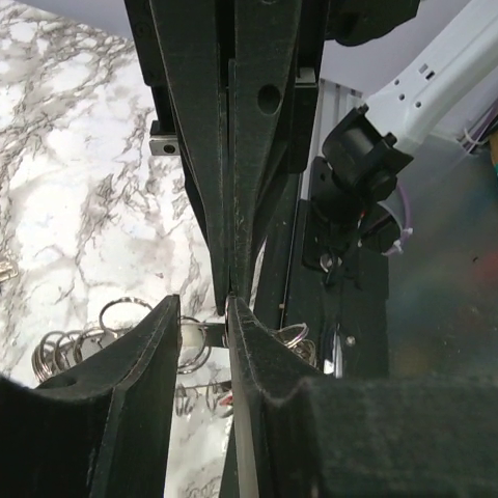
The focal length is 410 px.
<question>Could you estimate how far the small silver key is from the camera?</question>
<answer>40.7 centimetres.</answer>
<question>Horizontal alignment with the small silver key requires moving which way, left or right?</question>
<answer>Left.</answer>
